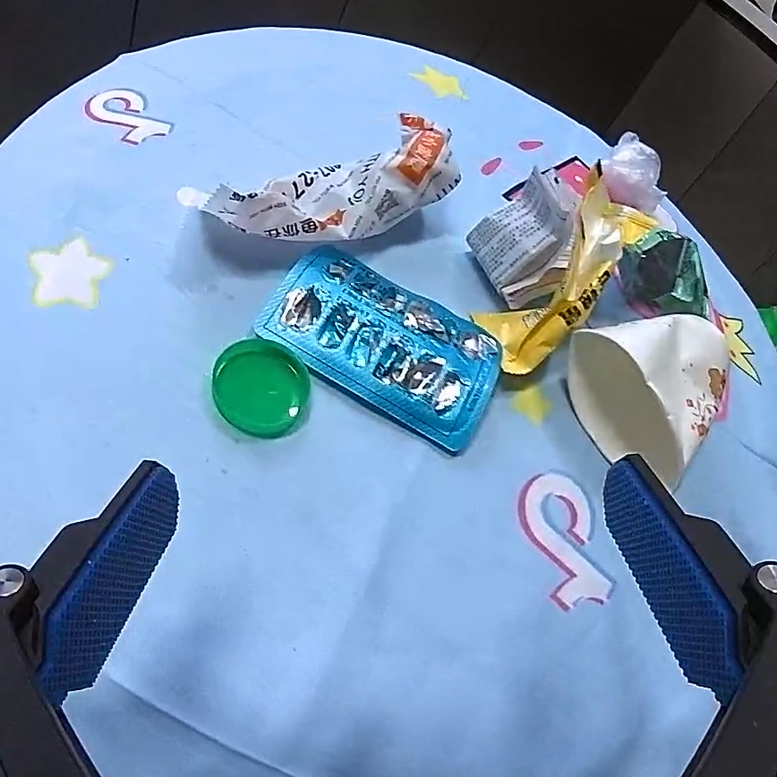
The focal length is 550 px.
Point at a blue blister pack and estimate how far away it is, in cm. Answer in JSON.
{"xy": [379, 360], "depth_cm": 21.9}
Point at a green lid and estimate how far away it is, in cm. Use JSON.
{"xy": [260, 387], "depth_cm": 20.0}
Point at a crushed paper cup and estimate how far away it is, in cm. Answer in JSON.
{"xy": [653, 394], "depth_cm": 21.9}
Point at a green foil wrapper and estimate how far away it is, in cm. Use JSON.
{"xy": [666, 273], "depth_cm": 28.4}
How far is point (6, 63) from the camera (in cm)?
54.8
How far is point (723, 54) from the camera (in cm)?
116.4
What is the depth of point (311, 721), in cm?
13.5
